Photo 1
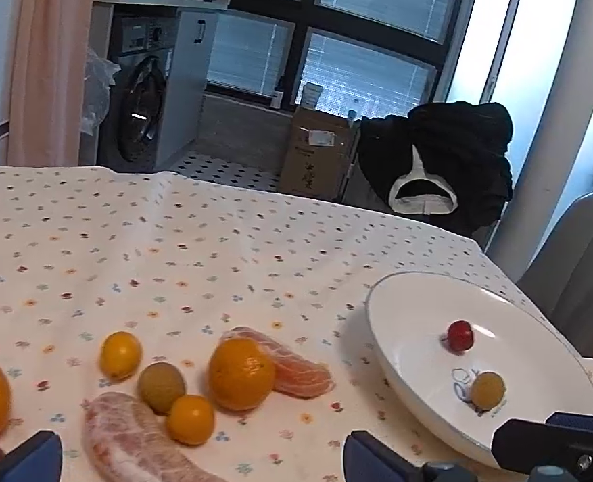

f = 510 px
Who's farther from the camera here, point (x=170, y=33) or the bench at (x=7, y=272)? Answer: point (x=170, y=33)
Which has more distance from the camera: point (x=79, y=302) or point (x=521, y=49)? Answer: point (x=521, y=49)
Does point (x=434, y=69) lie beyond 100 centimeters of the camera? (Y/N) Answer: Y
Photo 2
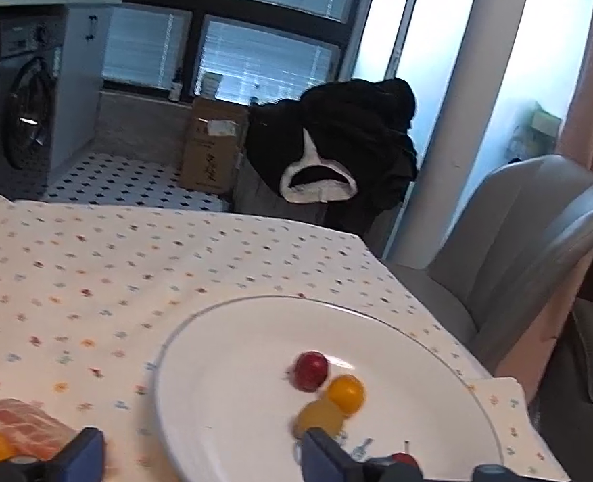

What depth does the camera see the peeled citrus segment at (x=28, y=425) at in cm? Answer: 20.1 centimeters
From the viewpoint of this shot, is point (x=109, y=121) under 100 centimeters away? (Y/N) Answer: N
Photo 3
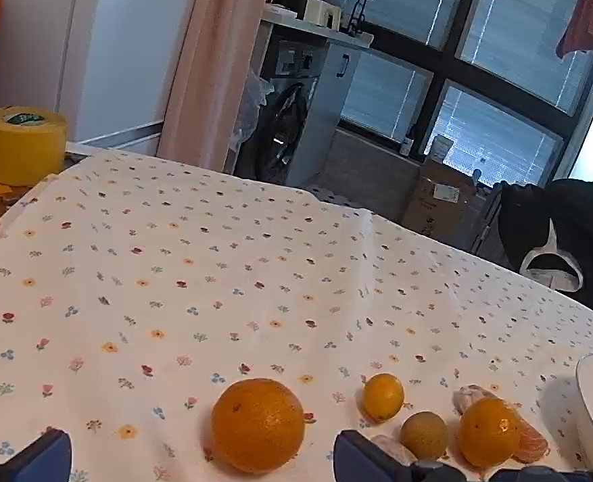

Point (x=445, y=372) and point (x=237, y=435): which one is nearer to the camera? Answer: point (x=237, y=435)
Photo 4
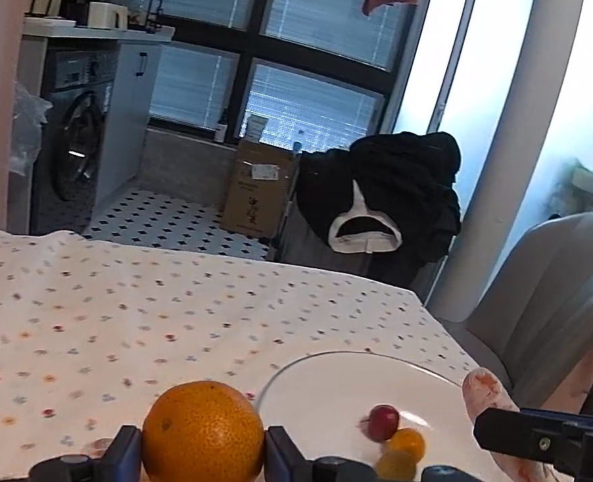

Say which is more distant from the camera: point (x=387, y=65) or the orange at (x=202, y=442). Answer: point (x=387, y=65)
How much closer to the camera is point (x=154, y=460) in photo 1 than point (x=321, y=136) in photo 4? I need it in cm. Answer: 263.4 centimeters
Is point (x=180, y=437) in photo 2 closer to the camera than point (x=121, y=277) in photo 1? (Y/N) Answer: Y
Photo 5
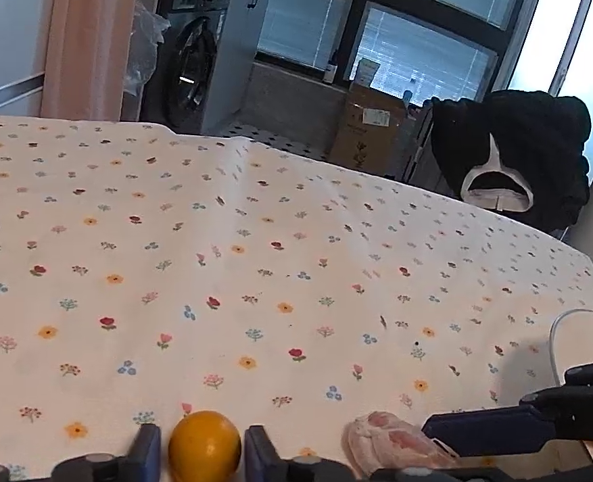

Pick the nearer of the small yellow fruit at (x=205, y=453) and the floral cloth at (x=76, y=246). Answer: the small yellow fruit
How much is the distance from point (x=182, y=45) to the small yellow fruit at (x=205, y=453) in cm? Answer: 164.3 centimeters
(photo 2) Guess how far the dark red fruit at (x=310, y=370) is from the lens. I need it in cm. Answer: 30.4 centimeters
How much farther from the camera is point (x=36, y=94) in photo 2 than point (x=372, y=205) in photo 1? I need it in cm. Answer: 33.5 centimeters
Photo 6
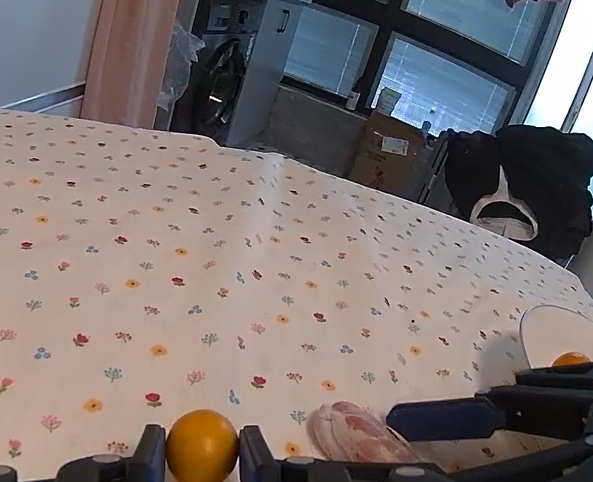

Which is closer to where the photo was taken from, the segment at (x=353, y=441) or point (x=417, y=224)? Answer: the segment at (x=353, y=441)
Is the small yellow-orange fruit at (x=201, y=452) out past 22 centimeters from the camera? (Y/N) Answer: N
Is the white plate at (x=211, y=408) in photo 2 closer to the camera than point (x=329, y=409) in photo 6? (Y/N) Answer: N
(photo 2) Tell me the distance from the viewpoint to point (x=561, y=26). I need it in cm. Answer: 111.1 centimeters
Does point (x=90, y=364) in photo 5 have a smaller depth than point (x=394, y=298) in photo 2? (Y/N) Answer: Y
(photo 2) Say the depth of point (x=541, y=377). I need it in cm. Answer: 123.1 centimeters
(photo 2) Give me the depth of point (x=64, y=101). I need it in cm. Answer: 203.6 centimeters
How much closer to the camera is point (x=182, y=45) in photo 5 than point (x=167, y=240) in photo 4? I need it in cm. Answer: 65.9 centimeters
